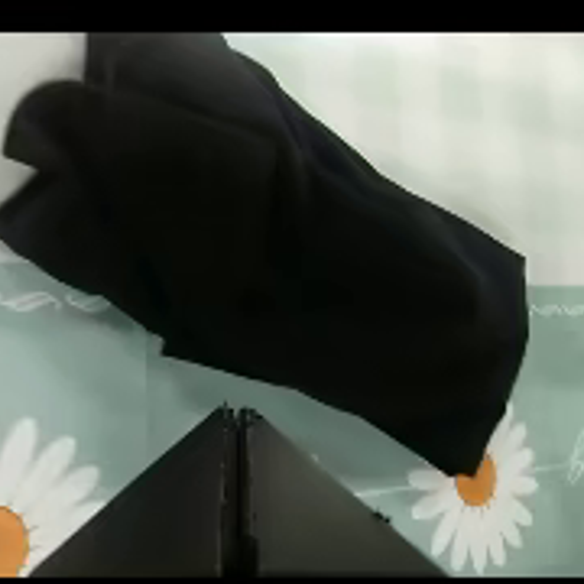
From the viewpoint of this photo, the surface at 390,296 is 0.455 meters away.
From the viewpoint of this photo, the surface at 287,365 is 0.432 meters away.
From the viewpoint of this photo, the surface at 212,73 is 0.408 meters away.
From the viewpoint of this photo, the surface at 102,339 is 0.379 meters away.
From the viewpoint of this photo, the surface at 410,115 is 0.521 meters away.
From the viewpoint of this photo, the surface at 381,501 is 0.459 meters away.
